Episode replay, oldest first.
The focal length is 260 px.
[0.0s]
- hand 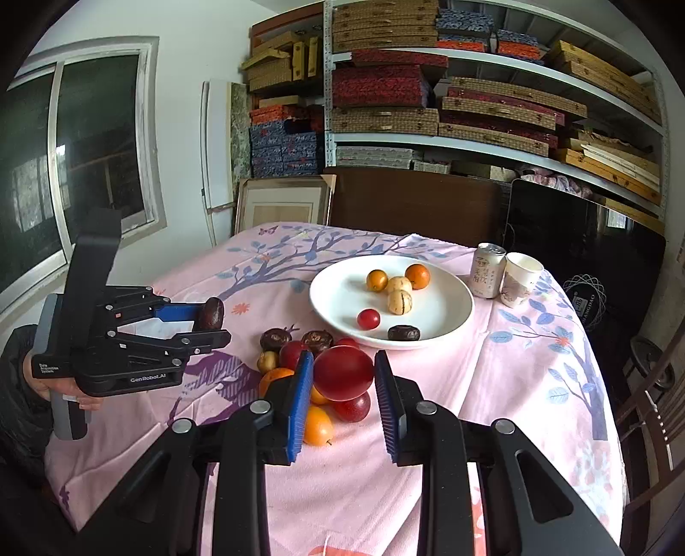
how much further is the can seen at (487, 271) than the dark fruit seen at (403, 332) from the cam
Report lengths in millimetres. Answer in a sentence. With the dark fruit seen at (403, 332) set to zero depth, the can seen at (487, 271) sits at 101 mm.
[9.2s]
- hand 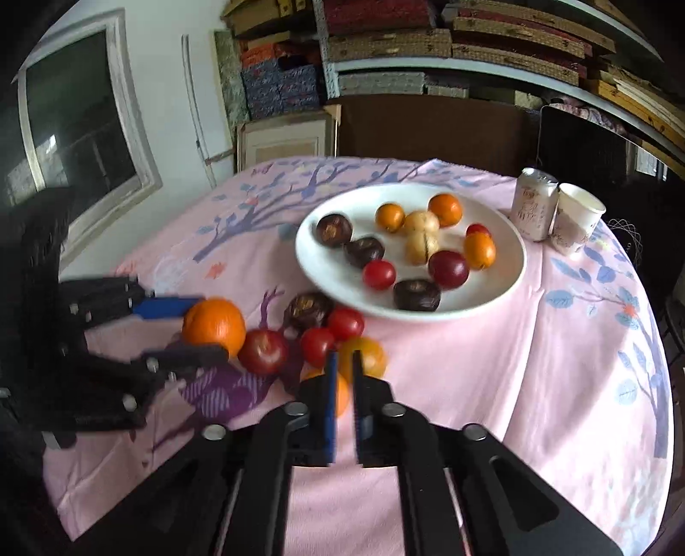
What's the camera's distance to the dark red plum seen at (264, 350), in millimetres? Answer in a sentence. From the viewpoint of this photo, the dark red plum seen at (264, 350) is 185 mm away.
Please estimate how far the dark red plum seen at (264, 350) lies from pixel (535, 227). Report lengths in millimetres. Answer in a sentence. The dark red plum seen at (264, 350) and pixel (535, 227) sit about 354 mm from each other.
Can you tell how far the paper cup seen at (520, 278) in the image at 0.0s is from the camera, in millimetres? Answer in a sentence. The z-distance from the camera to the paper cup seen at (520, 278) in the image at 0.0s is 370 mm.
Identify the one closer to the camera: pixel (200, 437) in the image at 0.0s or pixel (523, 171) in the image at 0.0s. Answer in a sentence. Depth-wise, of pixel (200, 437) in the image at 0.0s and pixel (523, 171) in the image at 0.0s, the nearer is pixel (200, 437) in the image at 0.0s.
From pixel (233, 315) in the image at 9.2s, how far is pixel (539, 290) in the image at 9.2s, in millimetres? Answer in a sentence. The segment joining pixel (233, 315) in the image at 9.2s and pixel (539, 290) in the image at 9.2s has a length of 292 mm.
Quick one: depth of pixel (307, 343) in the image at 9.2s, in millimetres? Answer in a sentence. The range from the camera to pixel (307, 343) in the image at 9.2s is 196 mm.
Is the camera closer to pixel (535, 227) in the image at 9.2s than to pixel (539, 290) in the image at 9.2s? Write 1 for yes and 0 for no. 0
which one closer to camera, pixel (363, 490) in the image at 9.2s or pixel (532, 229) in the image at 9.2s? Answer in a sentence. The nearer to the camera, of pixel (363, 490) in the image at 9.2s and pixel (532, 229) in the image at 9.2s, is pixel (363, 490) in the image at 9.2s.
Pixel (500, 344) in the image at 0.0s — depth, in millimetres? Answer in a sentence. The distance from the camera to pixel (500, 344) in the image at 0.0s comes out to 326 mm.
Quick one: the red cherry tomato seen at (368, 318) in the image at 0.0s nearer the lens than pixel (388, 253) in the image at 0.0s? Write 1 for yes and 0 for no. 1
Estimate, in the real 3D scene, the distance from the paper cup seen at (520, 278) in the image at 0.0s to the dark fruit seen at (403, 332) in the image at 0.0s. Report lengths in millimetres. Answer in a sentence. The distance separating the paper cup seen at (520, 278) in the image at 0.0s and the dark fruit seen at (403, 332) in the image at 0.0s is roughly 241 mm.
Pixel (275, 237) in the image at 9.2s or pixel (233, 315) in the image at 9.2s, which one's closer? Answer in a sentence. Weighing pixel (233, 315) in the image at 9.2s against pixel (275, 237) in the image at 9.2s for camera distance, the nearer is pixel (233, 315) in the image at 9.2s.
